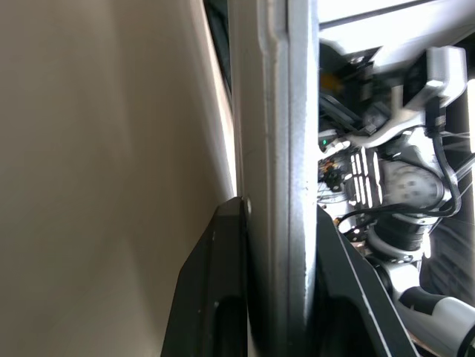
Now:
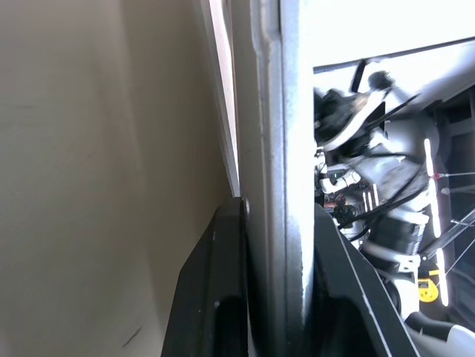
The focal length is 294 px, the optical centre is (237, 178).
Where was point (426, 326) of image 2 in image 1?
[418, 301]
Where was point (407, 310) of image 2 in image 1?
[401, 289]
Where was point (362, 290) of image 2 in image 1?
on the gripper
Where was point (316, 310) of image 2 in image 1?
on the gripper
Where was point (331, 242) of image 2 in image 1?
on the gripper
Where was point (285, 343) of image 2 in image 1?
on the gripper
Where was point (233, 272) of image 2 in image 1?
on the gripper
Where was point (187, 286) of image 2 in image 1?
on the gripper
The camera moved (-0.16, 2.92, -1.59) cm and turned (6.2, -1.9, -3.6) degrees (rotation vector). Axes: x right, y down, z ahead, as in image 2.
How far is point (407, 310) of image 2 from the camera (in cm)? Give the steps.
Match in image 1: (401, 289)
Lens distortion: small
With the camera's turn undone = (401, 289) rotated by (-6.2, 1.9, 3.6) degrees = (414, 341)
Shift in y = 341 - 310 = 31 px
Pixels from centre = 341 - 178 = 163 px
Depth = (focal length × move down - pixels from centre × move ahead) / shift = (294 × 2.92 - 163 × (-1.59)) / 31 = (858.48 - (-259.17)) / 31 = 1117.65 / 31 = 36.1 cm
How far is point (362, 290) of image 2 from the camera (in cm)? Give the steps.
Match in image 1: it moves with the camera, so can't triangulate
Estimated depth ≈ 5.9 cm
